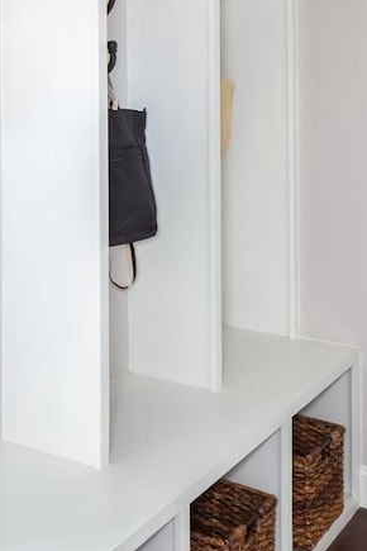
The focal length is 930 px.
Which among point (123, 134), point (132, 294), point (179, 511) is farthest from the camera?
point (132, 294)

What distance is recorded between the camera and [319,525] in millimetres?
2910

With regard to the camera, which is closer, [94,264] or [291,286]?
[94,264]

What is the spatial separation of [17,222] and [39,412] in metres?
0.48

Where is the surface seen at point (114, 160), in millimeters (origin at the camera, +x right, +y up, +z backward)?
(-182, 303, -2446)

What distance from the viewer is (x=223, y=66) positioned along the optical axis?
3349mm

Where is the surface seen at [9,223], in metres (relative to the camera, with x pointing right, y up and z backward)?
(-0.43, 0.13, -2.29)

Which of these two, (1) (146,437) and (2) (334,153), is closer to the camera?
(1) (146,437)

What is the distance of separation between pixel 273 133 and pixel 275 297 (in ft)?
1.89

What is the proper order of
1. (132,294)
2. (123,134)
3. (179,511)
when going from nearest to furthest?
(179,511)
(123,134)
(132,294)

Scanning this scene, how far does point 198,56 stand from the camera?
2679 millimetres

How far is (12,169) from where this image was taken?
2.27 metres

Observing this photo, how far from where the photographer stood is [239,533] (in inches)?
93.5

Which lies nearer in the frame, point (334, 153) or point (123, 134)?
point (123, 134)

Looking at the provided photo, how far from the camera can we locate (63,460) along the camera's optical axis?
226cm

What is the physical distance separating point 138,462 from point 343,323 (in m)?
1.27

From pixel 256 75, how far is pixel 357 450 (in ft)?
4.42

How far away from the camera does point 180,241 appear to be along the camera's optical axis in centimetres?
279

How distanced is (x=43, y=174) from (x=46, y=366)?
47 cm

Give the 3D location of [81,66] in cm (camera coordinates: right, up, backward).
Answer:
(-23, 48, -212)

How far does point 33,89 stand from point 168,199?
2.24 ft

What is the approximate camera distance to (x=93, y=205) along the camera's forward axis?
2.15m

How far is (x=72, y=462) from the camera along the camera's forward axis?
2243mm
